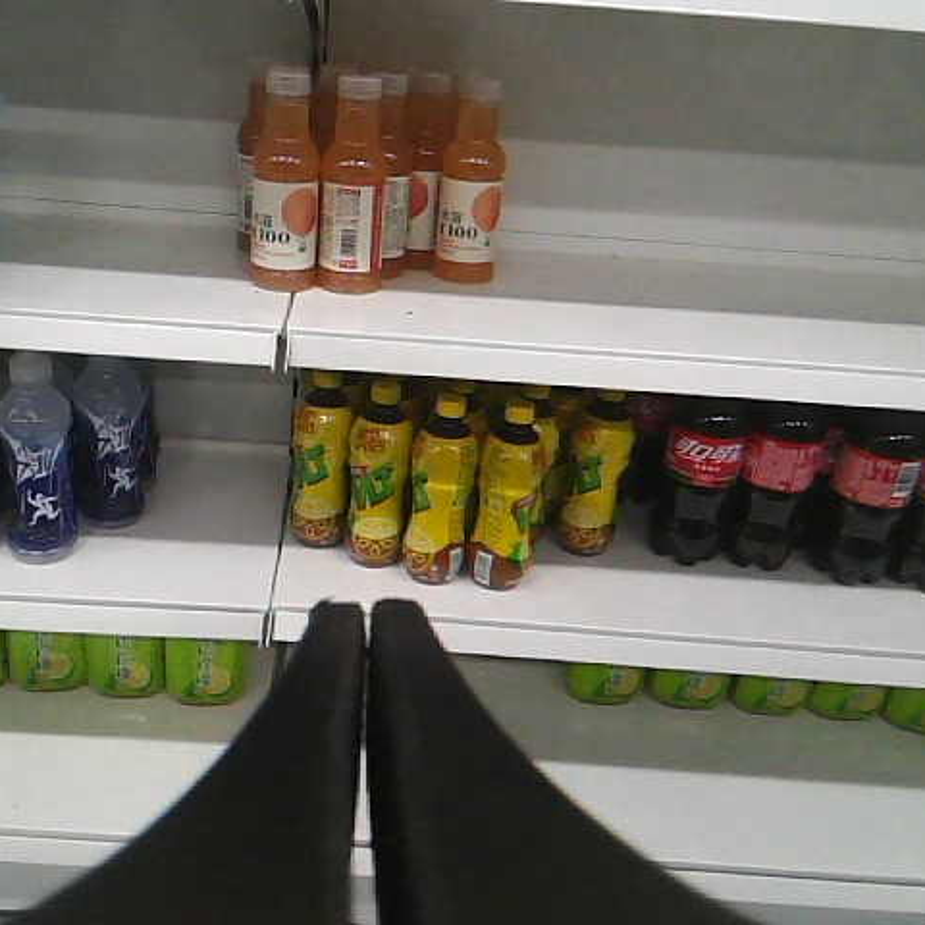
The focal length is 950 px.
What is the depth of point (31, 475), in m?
0.963
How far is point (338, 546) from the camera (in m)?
1.071
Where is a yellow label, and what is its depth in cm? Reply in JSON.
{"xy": [509, 482], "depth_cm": 95.6}
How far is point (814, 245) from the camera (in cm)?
112.9
